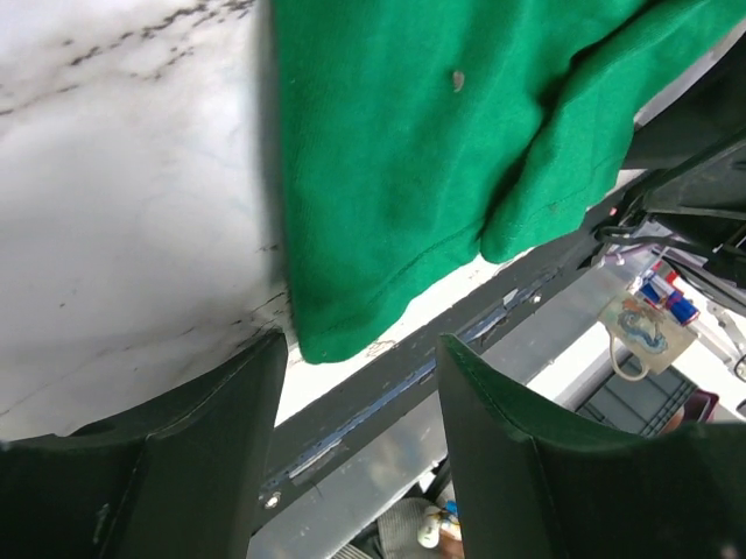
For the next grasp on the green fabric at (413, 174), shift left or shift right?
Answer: right
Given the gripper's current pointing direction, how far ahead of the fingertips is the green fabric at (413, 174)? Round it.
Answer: 0.02 metres
